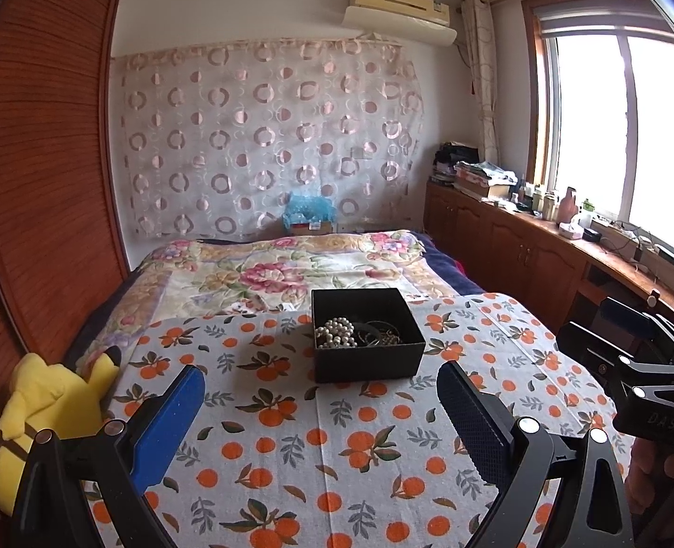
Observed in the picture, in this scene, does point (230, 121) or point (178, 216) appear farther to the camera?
point (178, 216)

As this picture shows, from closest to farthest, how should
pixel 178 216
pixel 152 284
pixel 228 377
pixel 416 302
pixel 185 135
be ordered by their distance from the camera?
pixel 228 377 < pixel 416 302 < pixel 152 284 < pixel 185 135 < pixel 178 216

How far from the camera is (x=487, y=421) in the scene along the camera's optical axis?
7.0cm

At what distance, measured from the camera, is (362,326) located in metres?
0.397

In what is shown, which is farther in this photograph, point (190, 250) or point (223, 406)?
point (190, 250)

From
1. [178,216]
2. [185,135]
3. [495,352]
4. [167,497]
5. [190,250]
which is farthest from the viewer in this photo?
[178,216]

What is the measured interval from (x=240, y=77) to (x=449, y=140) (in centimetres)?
169.5

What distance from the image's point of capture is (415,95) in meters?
1.897

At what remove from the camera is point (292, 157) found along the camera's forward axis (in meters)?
1.963

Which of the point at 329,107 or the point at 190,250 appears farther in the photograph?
the point at 329,107

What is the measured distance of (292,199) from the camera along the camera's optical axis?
2096 millimetres

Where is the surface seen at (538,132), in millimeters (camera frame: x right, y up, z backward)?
(1383, 973, -1452)

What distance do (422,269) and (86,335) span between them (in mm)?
1350

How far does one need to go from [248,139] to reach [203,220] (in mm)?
681

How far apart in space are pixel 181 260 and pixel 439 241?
5.994 ft

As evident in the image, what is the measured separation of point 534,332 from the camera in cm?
41.7

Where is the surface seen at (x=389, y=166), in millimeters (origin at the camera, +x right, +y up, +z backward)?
(408, 822, -2100)

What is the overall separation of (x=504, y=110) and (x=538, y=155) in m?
0.466

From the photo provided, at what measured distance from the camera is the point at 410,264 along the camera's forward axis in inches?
52.13

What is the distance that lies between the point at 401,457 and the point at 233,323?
0.307 meters

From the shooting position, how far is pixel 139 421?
2.54 inches

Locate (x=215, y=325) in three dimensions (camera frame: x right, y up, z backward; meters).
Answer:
(-0.186, -0.078, -0.413)

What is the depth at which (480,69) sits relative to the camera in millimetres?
1572
